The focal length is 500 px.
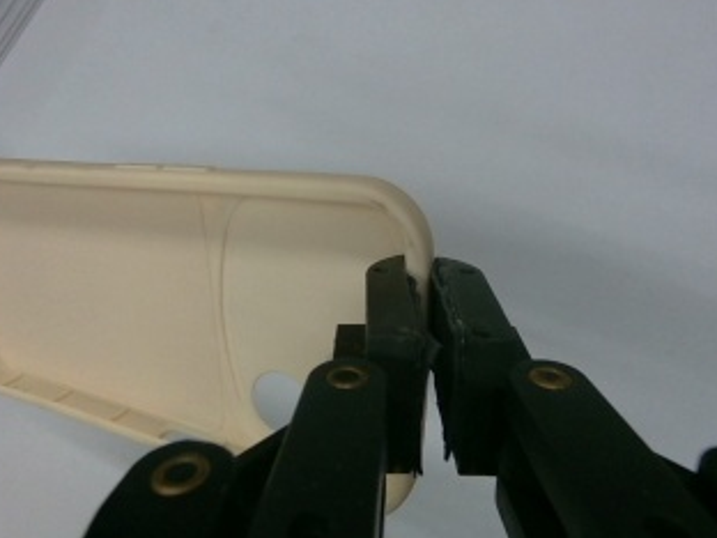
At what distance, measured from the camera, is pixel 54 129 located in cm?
30.2

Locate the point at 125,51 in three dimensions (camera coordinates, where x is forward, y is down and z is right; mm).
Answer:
(304, -131, -140)

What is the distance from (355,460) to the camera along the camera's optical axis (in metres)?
0.055

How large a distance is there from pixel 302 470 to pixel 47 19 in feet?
1.238

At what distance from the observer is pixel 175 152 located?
0.918 ft

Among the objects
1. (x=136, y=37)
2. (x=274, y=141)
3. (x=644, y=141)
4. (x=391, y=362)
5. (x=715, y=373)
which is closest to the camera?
(x=391, y=362)

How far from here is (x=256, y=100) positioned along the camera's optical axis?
0.277 m

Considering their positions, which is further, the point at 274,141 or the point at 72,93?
the point at 72,93

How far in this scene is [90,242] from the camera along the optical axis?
132mm

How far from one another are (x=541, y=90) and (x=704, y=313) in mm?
127

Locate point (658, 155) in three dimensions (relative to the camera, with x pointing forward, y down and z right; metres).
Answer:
(0.223, -0.052, 0.138)

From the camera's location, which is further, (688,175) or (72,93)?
(72,93)

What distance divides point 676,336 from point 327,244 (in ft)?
0.587

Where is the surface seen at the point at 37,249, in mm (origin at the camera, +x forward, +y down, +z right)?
(145, -6, -91)

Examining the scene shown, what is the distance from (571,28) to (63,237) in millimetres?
244

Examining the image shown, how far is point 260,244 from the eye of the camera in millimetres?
106

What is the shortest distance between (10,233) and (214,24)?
200 millimetres

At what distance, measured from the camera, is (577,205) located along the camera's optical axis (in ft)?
0.741

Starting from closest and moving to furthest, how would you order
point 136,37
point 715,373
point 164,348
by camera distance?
point 164,348, point 715,373, point 136,37

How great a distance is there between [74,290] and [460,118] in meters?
0.186

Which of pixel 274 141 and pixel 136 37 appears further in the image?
pixel 136 37

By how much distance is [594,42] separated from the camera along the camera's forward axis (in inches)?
9.51

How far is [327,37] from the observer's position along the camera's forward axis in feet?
0.906
